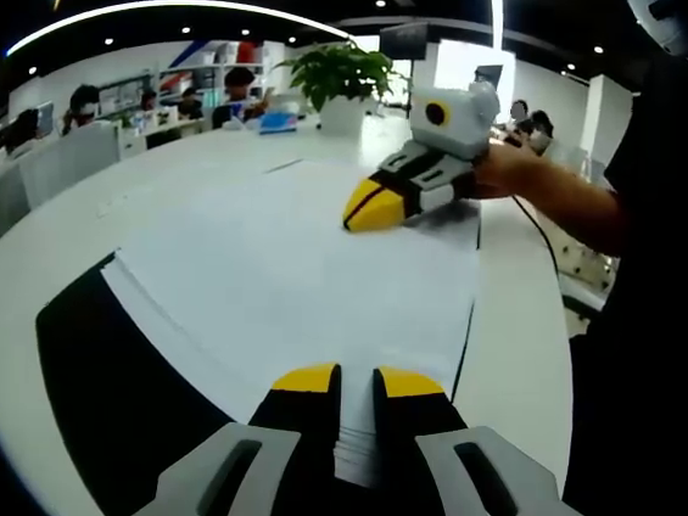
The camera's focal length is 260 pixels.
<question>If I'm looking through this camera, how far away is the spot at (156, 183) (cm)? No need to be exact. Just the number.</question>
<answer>37</answer>
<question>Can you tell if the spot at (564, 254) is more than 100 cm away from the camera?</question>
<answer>yes</answer>
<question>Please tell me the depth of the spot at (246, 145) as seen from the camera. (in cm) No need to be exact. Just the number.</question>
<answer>60</answer>
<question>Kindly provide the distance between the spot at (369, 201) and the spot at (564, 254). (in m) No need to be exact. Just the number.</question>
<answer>2.38</answer>
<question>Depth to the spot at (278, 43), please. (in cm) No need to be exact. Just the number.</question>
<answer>435</answer>
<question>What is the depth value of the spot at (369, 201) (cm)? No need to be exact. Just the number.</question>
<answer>21</answer>
